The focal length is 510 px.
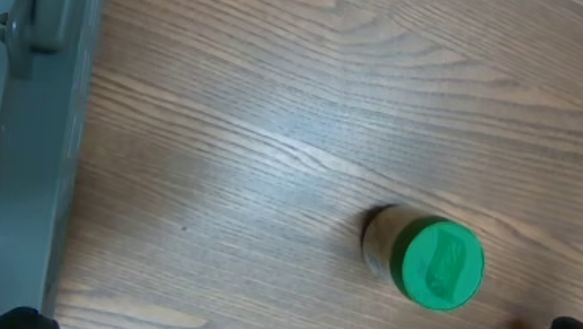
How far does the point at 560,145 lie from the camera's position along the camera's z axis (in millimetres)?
477

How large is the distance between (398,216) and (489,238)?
0.379 feet

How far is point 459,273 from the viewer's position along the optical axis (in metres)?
0.368

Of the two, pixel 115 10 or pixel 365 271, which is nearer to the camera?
pixel 115 10

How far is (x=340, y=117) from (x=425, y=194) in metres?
0.103

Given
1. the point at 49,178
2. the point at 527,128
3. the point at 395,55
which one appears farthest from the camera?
the point at 527,128

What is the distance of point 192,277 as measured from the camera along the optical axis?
41.3 cm

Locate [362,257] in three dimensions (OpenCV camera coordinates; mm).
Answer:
(61, 80, 442)

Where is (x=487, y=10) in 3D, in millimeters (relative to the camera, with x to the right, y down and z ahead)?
(176, -138, 454)

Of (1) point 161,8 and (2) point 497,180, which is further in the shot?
(2) point 497,180

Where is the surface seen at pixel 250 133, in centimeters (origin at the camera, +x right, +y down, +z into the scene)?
(-3.3, -2.6, 41.6)

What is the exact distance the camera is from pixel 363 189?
1.440 ft

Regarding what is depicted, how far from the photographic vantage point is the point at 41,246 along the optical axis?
0.238 metres

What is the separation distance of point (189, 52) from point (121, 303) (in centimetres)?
20.4

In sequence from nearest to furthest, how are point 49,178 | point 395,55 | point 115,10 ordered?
point 49,178 < point 115,10 < point 395,55

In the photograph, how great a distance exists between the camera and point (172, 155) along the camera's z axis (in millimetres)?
404

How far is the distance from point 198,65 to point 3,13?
0.471ft

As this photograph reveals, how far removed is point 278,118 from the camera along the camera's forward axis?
1.378 feet

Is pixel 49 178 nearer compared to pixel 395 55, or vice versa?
pixel 49 178

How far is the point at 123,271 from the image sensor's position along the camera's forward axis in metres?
0.402

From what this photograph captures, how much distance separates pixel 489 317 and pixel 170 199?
0.309 metres

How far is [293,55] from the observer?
1.376ft
